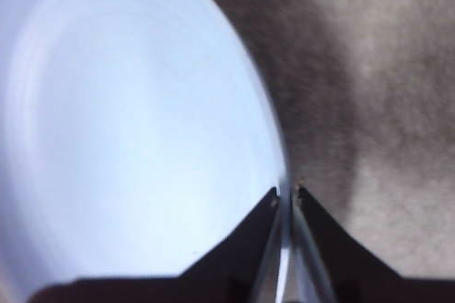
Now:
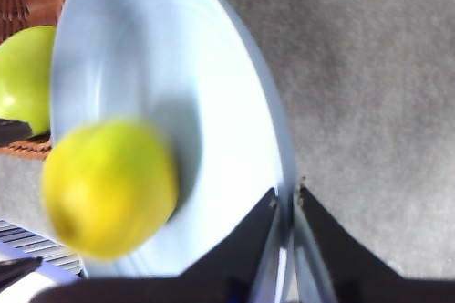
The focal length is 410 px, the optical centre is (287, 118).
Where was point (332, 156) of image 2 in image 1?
hidden
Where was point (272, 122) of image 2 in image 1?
moved
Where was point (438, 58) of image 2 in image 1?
[369, 125]
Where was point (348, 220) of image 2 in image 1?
out of view
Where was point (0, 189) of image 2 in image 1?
out of view
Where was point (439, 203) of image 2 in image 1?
out of view
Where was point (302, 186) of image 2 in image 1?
on the gripper
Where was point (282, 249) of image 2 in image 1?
moved
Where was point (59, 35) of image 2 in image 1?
out of view
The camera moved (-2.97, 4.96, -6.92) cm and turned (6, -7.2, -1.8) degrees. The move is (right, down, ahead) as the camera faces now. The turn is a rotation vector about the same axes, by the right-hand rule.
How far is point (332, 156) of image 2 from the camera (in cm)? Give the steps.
In image 1: hidden, so can't triangulate
Depth by eye ≈ 24.3 cm
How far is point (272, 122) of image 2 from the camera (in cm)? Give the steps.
In image 1: it moved, so can't triangulate
Depth by eye ≈ 11.9 cm
